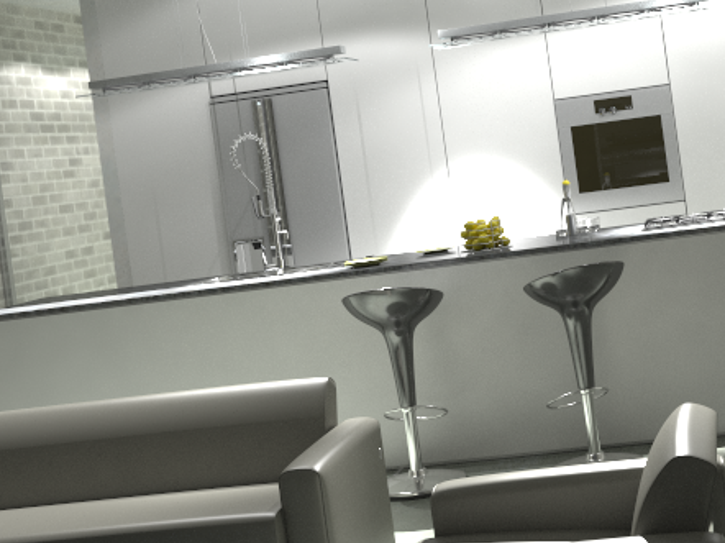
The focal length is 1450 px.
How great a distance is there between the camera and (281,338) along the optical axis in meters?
7.19

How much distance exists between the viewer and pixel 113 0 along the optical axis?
9240 mm

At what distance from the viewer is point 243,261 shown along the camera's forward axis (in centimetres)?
925

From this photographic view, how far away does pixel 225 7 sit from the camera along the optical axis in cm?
907

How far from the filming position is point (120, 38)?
9255mm

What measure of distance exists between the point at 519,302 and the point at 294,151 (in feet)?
8.46

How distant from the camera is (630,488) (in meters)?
4.00

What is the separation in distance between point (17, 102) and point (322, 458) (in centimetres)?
602

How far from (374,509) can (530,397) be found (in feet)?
5.97

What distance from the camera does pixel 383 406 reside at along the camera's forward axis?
23.3 ft

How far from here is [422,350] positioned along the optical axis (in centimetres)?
702

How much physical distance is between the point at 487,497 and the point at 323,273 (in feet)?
10.4

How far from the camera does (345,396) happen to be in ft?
23.4

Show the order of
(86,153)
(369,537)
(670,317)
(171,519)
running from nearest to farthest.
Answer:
(171,519), (369,537), (670,317), (86,153)

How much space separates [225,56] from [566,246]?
316 cm

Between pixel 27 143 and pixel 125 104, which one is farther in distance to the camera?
pixel 27 143

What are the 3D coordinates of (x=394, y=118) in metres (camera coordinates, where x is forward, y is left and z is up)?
(8.88, -0.19, 0.93)

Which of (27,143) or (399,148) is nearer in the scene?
(399,148)

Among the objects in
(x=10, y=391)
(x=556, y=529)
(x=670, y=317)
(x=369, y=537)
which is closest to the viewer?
(x=556, y=529)

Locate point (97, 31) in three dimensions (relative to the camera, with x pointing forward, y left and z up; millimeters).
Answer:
(9288, 1660, 1512)

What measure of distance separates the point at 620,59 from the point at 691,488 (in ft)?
18.2

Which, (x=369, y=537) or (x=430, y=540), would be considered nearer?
(x=430, y=540)

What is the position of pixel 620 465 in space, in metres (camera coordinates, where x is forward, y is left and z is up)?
(4.04, -0.72, -0.54)
